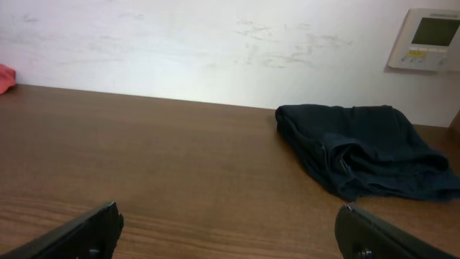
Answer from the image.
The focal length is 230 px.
forward reach from the fingertips to the fabric located at (x=364, y=155): 24.9 centimetres
the fabric located at (x=364, y=155) lateral offset from jaws: 21.7 centimetres right
